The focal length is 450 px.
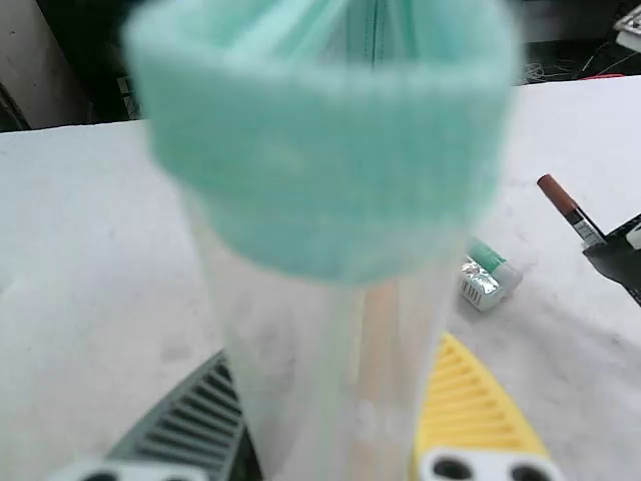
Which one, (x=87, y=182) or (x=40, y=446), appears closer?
(x=40, y=446)

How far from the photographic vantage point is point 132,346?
25.8 centimetres

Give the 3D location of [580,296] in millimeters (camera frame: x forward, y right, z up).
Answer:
(277, 159, -32)

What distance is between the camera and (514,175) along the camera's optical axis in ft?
1.20

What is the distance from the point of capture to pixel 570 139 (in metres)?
0.40

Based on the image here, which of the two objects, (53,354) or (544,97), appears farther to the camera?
(544,97)

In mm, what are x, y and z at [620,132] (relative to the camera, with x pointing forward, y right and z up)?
(407, 270, 100)

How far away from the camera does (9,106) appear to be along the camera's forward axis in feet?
2.91

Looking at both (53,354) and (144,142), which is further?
(144,142)

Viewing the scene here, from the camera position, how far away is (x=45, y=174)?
1.251 ft

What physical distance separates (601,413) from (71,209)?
14.49 inches

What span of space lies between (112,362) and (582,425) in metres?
0.24

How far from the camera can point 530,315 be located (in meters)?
0.27

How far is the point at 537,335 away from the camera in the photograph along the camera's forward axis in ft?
0.84

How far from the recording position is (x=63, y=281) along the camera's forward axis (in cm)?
29.6

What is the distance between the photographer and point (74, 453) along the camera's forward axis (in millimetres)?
215

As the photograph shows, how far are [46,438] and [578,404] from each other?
0.862ft

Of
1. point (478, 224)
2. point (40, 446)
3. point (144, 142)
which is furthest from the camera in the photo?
point (144, 142)

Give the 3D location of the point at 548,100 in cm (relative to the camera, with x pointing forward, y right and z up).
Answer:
(44.7, 22.5, 14.1)

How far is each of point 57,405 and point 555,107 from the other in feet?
1.53

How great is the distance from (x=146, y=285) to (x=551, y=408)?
0.24 m

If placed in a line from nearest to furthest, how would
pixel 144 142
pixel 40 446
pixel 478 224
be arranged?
pixel 40 446 → pixel 478 224 → pixel 144 142

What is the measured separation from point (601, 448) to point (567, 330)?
68 millimetres
